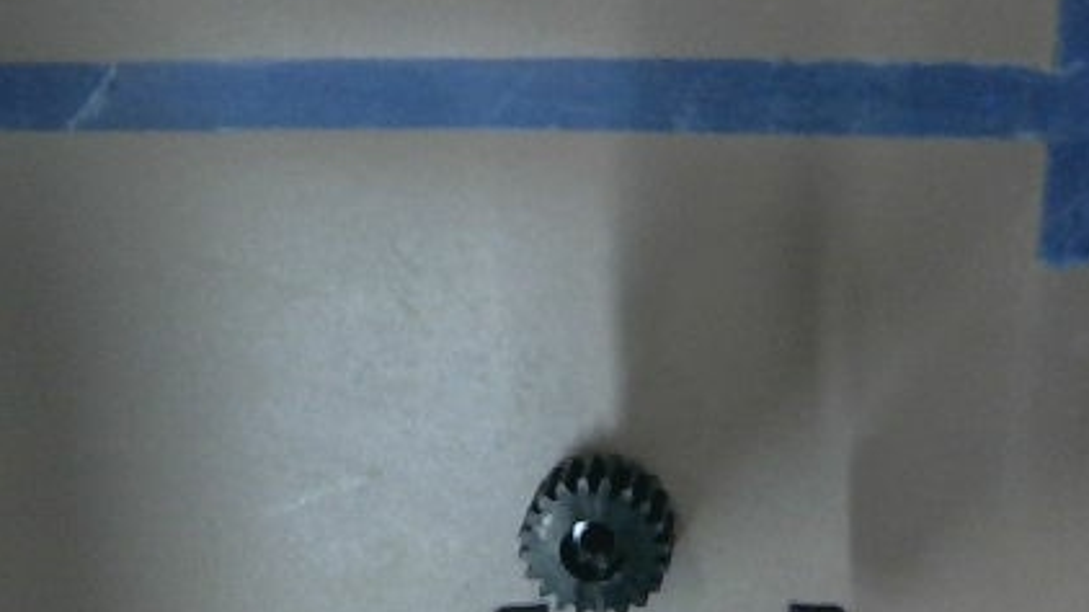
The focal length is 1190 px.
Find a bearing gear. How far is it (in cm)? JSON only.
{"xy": [599, 530], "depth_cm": 17.0}
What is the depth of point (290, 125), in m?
0.17
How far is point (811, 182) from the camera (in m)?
0.16
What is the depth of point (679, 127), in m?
0.16
